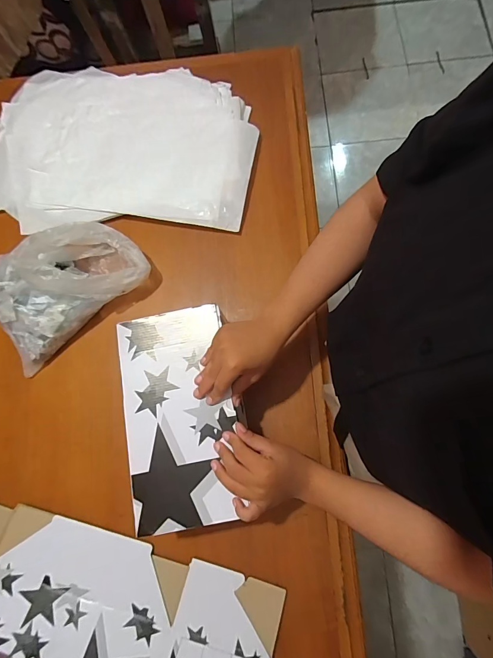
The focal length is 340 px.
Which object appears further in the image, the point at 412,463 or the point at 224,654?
the point at 224,654

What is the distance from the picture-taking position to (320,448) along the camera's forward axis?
0.520m

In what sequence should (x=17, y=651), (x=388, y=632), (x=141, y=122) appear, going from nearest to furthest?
(x=17, y=651), (x=141, y=122), (x=388, y=632)

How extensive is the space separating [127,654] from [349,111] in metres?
1.954

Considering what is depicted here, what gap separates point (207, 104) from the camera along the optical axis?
659 mm

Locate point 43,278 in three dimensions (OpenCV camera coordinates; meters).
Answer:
(-0.299, -0.074, 0.526)

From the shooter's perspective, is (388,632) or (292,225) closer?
(292,225)

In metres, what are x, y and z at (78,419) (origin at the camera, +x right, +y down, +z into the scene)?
(-0.274, 0.148, 0.575)

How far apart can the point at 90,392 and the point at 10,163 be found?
46.0 cm

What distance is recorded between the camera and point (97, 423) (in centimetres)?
56.8

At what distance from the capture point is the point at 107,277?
54.9 centimetres

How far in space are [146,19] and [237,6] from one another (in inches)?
29.44

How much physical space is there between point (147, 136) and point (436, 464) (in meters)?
0.733

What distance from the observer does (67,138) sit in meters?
0.678

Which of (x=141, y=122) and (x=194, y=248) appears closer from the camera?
(x=194, y=248)

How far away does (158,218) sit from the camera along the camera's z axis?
624mm

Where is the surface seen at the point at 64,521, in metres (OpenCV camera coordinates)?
(-0.272, 0.292, 0.530)

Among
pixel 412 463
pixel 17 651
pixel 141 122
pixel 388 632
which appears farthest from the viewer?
pixel 388 632

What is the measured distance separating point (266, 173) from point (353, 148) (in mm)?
1138

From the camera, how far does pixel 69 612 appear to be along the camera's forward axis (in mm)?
482

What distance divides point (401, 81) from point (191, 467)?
1982mm

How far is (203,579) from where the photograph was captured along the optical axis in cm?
49.3

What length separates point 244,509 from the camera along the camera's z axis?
0.413m
